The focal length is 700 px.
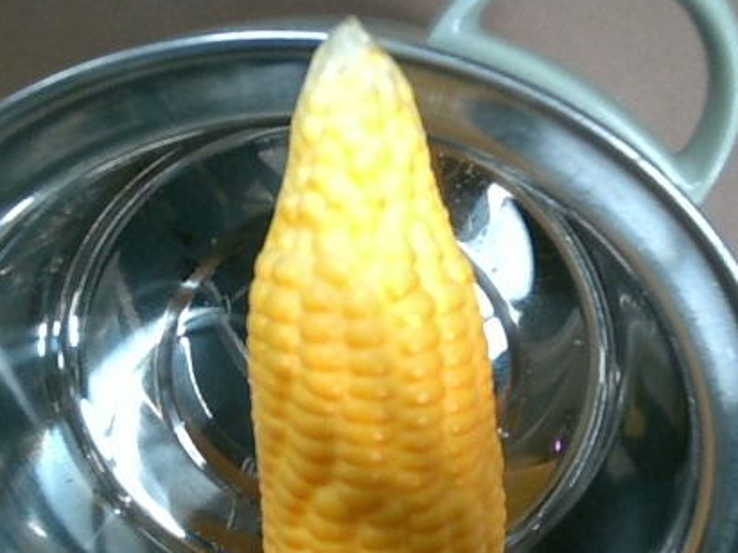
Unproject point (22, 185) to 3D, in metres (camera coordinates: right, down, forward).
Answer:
(-0.073, -0.019, 0.157)

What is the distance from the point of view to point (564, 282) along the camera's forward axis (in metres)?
0.219

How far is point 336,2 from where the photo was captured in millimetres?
255

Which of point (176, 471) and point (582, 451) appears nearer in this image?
point (582, 451)

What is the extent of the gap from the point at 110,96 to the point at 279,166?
9.6 centimetres

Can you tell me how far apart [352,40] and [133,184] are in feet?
0.437

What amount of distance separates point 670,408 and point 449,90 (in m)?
0.112

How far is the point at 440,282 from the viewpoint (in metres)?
0.109

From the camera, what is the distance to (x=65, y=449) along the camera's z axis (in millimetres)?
234

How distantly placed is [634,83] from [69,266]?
0.205 m

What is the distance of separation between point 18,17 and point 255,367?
8.26 inches

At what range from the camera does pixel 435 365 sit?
108 millimetres

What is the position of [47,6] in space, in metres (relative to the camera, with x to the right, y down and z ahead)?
(-0.111, -0.093, 0.261)

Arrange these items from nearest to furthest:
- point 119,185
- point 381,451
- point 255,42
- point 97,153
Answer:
point 381,451
point 255,42
point 97,153
point 119,185

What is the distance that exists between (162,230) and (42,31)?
0.087 m

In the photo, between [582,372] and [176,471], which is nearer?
[582,372]

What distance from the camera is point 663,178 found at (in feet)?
0.451

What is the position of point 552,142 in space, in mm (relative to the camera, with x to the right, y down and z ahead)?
(38, -28, 143)

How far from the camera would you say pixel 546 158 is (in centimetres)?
14.5

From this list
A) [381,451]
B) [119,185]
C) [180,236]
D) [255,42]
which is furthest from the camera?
[180,236]

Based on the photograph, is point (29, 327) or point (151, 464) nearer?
point (29, 327)

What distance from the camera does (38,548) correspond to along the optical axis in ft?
0.704

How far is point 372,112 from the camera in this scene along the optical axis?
107 millimetres
